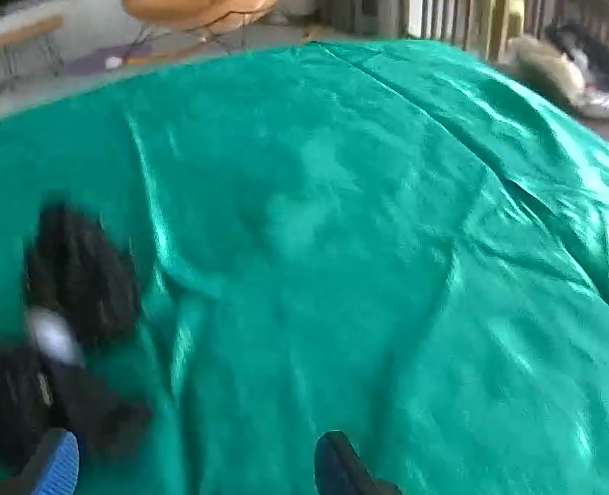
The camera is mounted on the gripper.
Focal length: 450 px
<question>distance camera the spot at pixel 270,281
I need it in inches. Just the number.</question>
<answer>8.8</answer>
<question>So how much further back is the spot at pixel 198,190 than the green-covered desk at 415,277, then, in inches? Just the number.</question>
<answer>2.0</answer>
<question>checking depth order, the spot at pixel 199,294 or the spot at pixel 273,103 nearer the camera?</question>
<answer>spot at pixel 199,294</answer>
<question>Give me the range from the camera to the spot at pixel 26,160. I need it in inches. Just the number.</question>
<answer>12.8</answer>
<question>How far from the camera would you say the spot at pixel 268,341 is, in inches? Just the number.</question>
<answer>7.8</answer>
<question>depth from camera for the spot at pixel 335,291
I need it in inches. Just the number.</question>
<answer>8.7</answer>
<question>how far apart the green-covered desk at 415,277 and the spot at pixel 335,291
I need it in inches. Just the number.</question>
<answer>1.8</answer>
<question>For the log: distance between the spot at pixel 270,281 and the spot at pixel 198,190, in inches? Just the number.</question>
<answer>3.8</answer>
